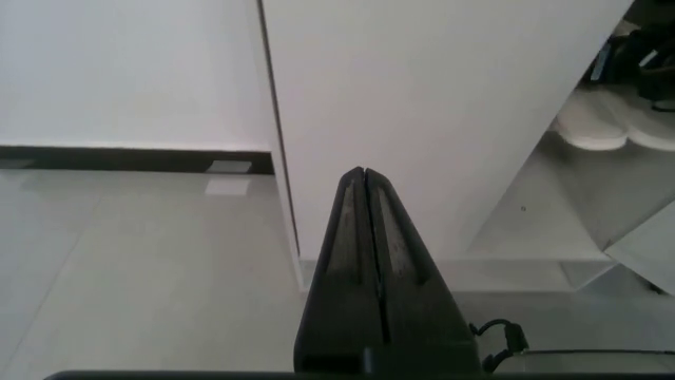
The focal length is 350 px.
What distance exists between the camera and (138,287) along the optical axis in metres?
0.54

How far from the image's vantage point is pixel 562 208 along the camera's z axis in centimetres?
51.3

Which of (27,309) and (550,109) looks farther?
(27,309)

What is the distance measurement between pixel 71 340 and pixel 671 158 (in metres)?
0.81

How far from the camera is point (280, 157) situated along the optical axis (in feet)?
1.01

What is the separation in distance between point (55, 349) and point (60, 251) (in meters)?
0.16

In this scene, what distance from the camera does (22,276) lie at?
0.54 m

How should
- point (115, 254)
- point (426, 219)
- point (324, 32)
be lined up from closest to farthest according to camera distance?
point (324, 32) → point (426, 219) → point (115, 254)

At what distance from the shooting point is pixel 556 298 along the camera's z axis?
56.3cm

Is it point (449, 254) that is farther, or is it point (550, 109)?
point (449, 254)

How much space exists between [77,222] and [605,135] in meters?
0.76

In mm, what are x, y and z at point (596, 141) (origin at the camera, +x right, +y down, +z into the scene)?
(247, -51, 325)

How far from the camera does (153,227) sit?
596 millimetres

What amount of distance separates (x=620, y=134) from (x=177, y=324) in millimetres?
597

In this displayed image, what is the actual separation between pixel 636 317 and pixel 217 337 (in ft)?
2.17

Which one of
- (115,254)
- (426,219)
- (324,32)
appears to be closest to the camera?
(324,32)

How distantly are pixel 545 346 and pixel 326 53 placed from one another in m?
0.54

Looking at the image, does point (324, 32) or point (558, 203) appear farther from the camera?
point (558, 203)

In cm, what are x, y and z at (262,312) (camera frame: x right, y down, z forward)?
(-11.4, 18.0, 52.6)

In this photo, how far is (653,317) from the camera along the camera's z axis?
0.55 meters

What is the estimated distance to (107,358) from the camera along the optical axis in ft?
1.57

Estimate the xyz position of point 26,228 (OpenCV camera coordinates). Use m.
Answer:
(-0.527, 0.057, 0.581)

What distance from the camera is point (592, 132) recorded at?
0.33 m
